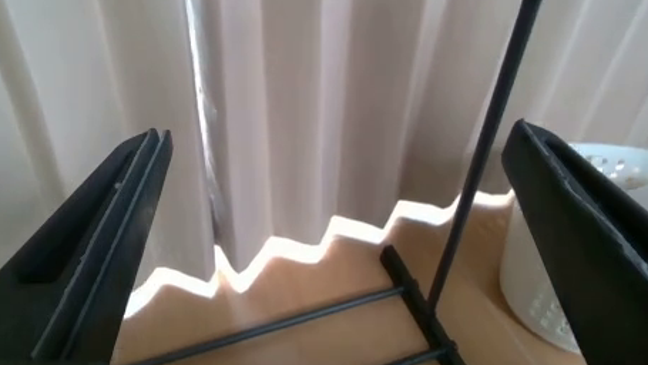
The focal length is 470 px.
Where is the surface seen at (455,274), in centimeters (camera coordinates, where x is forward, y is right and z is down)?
(118.2, 32.4, 22.6)

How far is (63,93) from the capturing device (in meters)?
0.70

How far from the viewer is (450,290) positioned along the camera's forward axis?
3.755 ft

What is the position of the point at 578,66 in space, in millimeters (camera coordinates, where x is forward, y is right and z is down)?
(1102, 597, -273)

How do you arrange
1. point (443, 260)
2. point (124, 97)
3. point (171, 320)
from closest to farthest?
1. point (124, 97)
2. point (443, 260)
3. point (171, 320)

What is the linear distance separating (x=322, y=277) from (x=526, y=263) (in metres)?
0.46

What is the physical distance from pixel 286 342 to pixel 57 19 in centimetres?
75.6

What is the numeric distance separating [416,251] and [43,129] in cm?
90.1

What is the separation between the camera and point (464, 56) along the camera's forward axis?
990 mm

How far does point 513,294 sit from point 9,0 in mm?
1091

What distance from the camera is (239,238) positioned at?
3.392ft

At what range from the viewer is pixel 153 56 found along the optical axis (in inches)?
28.17

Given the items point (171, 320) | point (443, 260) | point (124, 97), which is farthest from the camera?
point (171, 320)

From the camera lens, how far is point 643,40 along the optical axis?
111.9 cm

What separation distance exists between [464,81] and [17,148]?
884mm

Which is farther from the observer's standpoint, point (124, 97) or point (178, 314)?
point (178, 314)

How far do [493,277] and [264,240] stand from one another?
1.883 feet

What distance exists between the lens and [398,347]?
1.03m

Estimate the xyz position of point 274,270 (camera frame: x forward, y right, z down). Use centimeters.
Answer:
(116.2, -12.4, 21.6)

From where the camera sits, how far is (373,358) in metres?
1.00

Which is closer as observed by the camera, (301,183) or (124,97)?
(124,97)

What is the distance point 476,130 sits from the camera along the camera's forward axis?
3.680 ft

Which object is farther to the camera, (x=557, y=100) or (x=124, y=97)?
(x=557, y=100)
